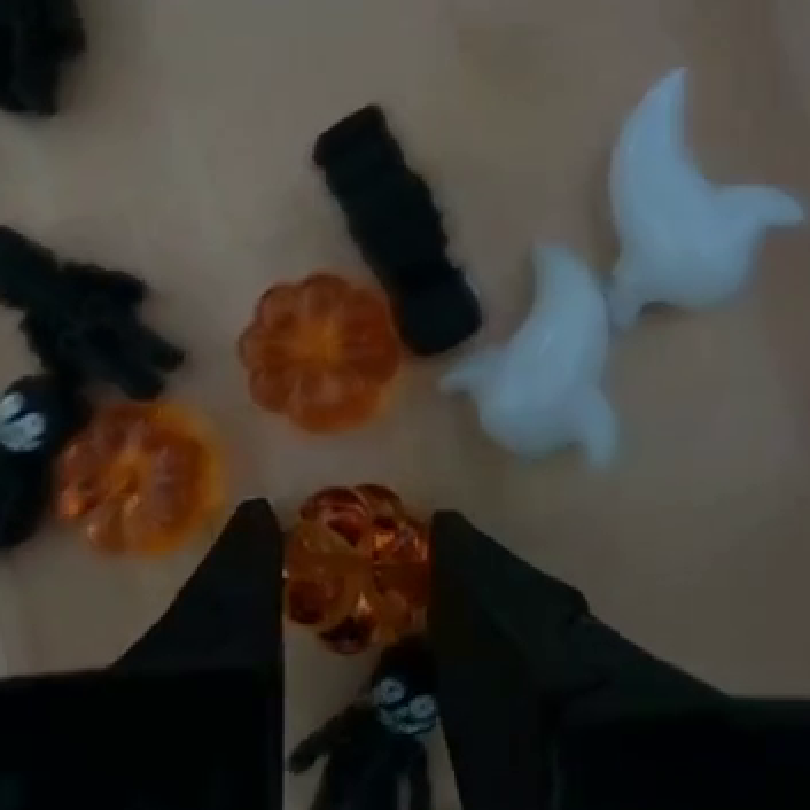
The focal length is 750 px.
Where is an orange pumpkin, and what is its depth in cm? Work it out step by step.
Pixel: (317, 343)
Edge pixels: (256, 317), (392, 384)
Apparent span = √((392 − 256)² + (384 − 317)²) = 152 px
Physical span ≈ 2.3 cm
Depth = focal length × physical span / apparent span = 750 × 2.3 / 152 = 11.3 cm
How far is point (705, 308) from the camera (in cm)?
10.9
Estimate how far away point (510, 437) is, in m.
0.106
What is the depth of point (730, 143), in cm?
11.0
